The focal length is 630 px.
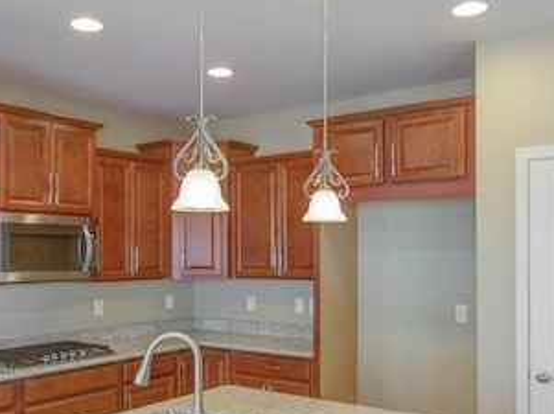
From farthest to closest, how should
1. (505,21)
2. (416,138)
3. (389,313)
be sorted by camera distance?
(389,313) > (416,138) > (505,21)

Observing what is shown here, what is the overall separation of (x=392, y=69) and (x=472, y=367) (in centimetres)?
200

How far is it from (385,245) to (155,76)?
6.52 ft

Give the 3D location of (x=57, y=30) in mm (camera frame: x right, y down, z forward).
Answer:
(-1120, -895, 3162)

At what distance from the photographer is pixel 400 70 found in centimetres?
408

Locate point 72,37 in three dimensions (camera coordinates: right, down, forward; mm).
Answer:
(-1083, -888, 3279)

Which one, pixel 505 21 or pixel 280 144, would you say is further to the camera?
pixel 280 144

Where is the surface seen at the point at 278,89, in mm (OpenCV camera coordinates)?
(-1, -816, 4471)

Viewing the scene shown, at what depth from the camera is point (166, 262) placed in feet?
15.7

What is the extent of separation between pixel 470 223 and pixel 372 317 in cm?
96

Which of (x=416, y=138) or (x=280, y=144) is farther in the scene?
(x=280, y=144)

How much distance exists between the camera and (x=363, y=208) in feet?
15.3

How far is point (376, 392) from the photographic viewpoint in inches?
180

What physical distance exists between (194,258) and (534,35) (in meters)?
2.75

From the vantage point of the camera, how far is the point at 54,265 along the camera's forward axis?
3900mm

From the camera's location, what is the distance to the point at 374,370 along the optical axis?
15.0ft

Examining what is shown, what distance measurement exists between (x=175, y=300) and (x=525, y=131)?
3.07 metres

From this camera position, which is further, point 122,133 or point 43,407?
point 122,133

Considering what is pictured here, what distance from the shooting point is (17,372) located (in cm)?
334

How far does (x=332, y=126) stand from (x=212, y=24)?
1.27 metres

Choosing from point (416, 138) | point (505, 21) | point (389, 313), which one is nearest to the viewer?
point (505, 21)

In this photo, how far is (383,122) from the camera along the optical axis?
3946 mm

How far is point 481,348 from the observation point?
11.3 feet
